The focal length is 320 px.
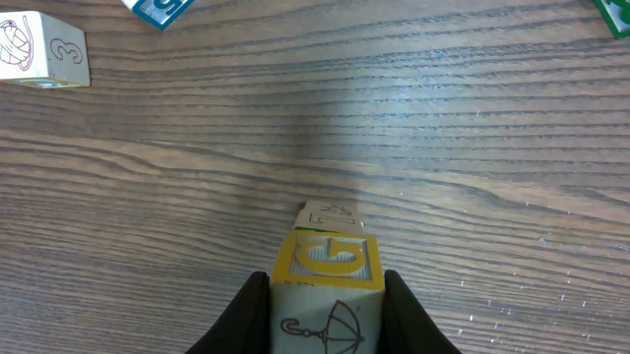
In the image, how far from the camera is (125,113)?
18.2 cm

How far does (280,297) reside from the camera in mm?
82

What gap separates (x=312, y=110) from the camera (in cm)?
17.8

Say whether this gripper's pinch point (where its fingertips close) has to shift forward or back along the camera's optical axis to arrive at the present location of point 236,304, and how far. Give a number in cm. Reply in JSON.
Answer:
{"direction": "back", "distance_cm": 2.3}

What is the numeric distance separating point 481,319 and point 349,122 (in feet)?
0.46

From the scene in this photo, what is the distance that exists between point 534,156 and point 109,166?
24.2cm

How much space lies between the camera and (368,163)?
0.590 ft

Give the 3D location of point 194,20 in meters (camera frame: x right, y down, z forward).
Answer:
(-0.067, -0.086, 0.174)

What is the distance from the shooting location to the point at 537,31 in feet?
0.55

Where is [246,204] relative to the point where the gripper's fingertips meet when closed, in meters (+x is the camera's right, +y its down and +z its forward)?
(-0.040, -0.018, 0.090)

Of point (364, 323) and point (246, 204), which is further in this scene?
point (246, 204)

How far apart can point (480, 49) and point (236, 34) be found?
0.13 meters

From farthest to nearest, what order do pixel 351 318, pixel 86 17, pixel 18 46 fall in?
1. pixel 86 17
2. pixel 18 46
3. pixel 351 318

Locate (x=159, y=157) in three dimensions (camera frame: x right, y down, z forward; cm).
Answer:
(-9.1, -1.2, 18.4)

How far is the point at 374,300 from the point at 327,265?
1.6cm

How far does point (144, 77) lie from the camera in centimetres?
17.9

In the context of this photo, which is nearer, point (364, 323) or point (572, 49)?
point (364, 323)

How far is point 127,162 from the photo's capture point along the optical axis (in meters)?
0.18

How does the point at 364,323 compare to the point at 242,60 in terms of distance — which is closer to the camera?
the point at 364,323

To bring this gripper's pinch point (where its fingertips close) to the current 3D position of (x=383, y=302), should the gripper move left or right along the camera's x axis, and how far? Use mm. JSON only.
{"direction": "right", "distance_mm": 18}

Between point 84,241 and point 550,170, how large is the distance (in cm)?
27.5

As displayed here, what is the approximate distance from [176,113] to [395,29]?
0.13 meters

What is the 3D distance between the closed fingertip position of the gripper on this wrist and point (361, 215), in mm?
93

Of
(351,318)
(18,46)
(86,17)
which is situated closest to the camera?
(351,318)

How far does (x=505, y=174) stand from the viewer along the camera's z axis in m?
0.18

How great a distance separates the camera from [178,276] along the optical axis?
0.633 feet

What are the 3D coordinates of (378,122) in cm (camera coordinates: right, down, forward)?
(3.4, -3.1, 17.7)
